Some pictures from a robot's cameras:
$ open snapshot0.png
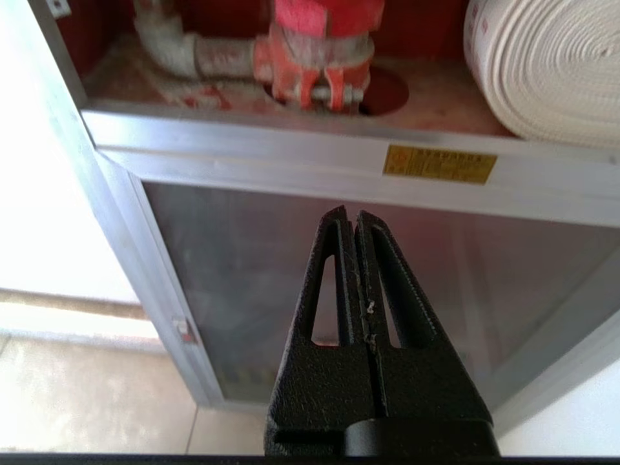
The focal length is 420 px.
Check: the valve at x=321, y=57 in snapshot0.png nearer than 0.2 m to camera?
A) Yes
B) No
B
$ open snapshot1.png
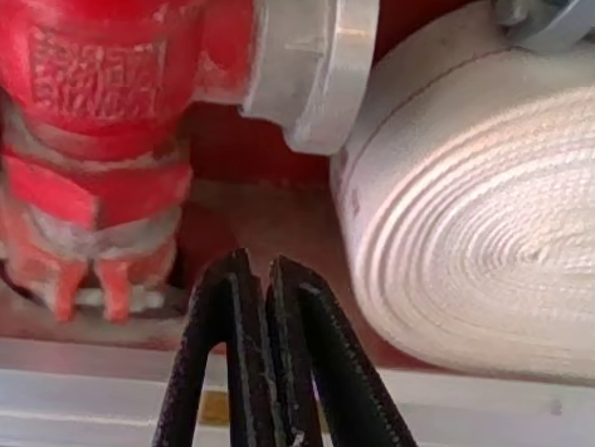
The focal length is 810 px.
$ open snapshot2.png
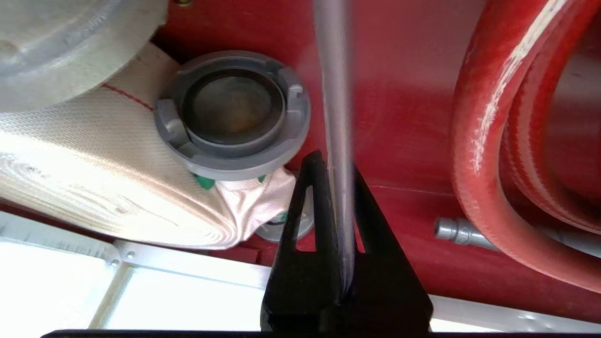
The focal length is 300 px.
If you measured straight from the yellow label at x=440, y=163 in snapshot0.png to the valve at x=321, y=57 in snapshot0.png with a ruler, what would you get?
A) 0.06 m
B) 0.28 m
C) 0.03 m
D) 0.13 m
D
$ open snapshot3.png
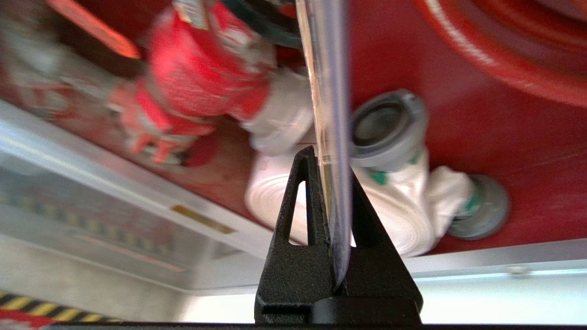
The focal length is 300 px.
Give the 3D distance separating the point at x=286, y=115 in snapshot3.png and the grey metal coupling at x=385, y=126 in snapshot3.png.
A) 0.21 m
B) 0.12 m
B
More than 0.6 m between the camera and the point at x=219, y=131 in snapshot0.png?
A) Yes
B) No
B
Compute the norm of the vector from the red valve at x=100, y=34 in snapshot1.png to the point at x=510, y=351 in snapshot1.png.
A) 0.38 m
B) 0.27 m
B
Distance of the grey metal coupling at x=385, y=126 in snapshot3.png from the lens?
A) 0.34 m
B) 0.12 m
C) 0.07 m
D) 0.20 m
A
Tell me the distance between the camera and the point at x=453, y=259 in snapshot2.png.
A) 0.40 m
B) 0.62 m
A
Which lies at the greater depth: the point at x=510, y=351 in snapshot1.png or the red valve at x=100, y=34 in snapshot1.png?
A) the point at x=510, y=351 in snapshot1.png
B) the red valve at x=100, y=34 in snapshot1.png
A
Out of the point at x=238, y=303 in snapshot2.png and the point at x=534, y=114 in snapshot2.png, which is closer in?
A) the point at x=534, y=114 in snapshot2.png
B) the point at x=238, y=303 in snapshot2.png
A
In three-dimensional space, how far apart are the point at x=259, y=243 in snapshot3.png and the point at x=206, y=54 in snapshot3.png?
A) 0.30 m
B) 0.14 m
A
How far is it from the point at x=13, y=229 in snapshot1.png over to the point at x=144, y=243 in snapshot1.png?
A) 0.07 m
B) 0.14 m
A
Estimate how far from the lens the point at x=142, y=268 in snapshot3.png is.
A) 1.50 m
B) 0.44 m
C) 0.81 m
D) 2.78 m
C
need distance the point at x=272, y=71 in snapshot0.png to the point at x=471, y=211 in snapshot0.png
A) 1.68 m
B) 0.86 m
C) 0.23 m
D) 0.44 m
C
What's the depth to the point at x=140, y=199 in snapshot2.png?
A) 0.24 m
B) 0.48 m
A
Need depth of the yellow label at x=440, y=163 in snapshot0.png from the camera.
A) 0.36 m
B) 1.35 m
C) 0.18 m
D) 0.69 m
A
